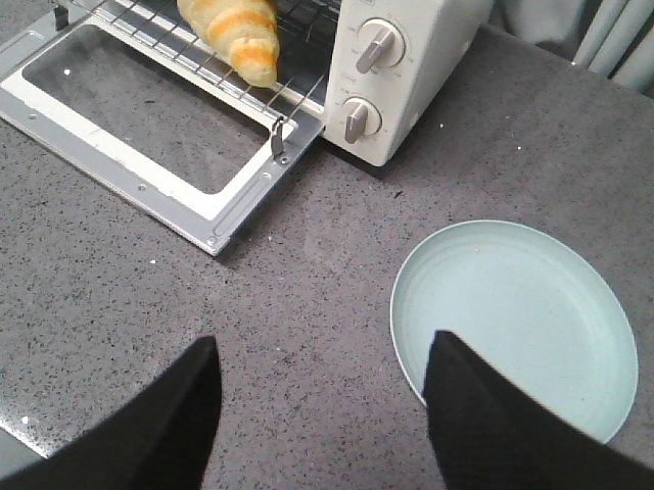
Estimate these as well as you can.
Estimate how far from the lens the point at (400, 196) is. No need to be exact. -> ~484mm.
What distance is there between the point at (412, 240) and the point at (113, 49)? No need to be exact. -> ~367mm.
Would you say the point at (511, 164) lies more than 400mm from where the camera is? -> Yes.
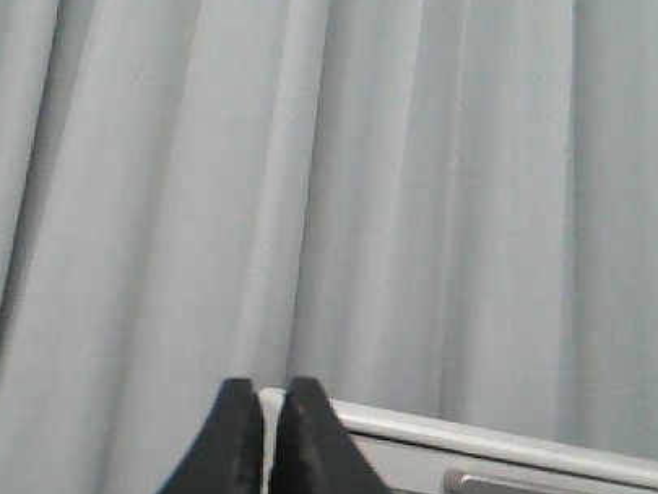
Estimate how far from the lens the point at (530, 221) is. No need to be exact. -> ~781mm.
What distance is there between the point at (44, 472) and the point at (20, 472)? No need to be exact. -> ~19mm.
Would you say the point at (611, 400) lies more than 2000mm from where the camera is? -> No.
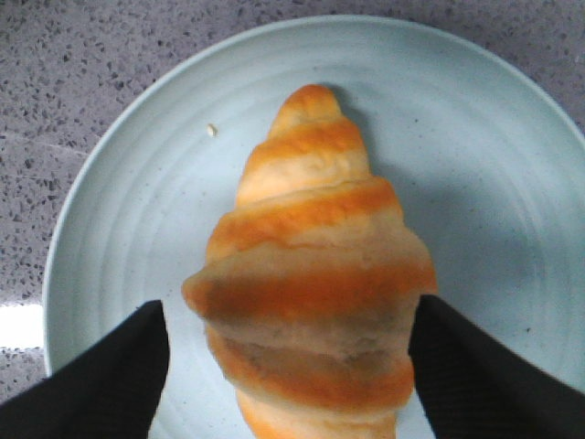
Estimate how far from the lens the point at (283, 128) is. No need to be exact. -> ~151mm.
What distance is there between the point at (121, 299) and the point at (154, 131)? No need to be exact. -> ~64mm.
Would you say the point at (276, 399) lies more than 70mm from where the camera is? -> Yes.
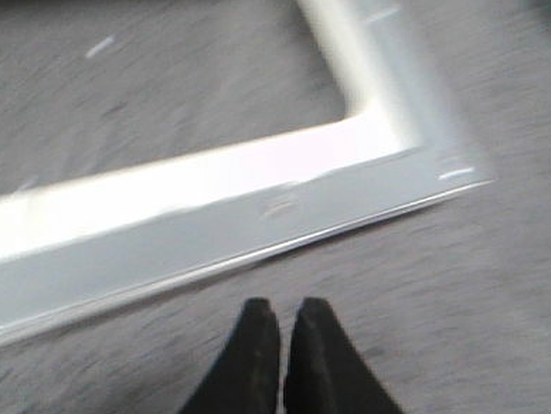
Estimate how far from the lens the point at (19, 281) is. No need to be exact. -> ~192mm.
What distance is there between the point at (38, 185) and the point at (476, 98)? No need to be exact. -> ~205mm.
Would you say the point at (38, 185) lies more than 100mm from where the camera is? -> Yes.
